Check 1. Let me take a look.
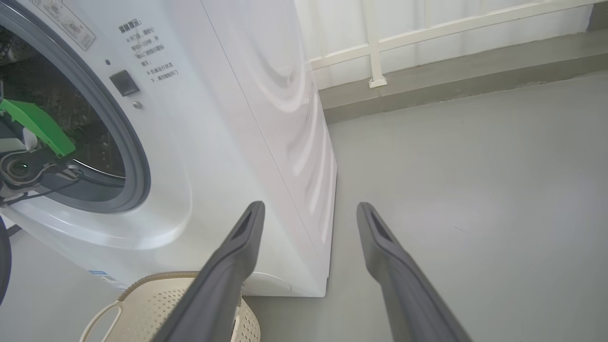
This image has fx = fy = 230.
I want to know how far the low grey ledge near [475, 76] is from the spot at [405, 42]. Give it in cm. 30.7
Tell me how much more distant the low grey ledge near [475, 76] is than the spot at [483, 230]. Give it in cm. 37.8
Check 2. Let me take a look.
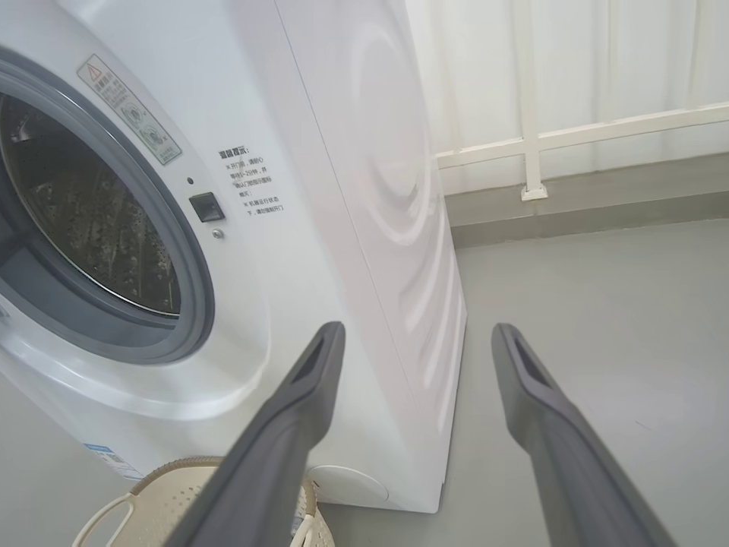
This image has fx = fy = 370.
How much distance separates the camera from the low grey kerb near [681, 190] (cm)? 90.2
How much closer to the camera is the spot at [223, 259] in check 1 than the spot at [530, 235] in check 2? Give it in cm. 97.9
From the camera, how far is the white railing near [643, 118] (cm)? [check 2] 95.4
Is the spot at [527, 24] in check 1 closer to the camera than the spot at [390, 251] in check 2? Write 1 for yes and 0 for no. 0
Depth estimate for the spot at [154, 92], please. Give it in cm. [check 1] 21.4
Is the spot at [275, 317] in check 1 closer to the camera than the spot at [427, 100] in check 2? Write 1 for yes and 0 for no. 1
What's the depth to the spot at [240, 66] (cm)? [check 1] 25.7
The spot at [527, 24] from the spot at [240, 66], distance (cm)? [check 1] 132.4
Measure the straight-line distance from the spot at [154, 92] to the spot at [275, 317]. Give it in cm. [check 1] 46.5
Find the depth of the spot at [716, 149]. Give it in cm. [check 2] 99.7
